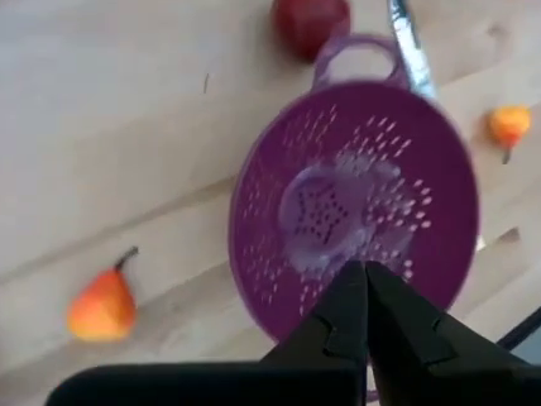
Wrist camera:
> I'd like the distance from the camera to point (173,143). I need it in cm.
I'd estimate 23.6 cm.
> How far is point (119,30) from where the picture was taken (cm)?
About 22.2 cm from the camera.
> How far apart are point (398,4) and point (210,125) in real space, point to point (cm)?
I get 15.9 cm.
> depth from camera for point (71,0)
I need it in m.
0.214 m from the camera.
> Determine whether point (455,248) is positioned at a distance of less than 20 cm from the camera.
No.
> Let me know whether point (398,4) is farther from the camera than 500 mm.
No.
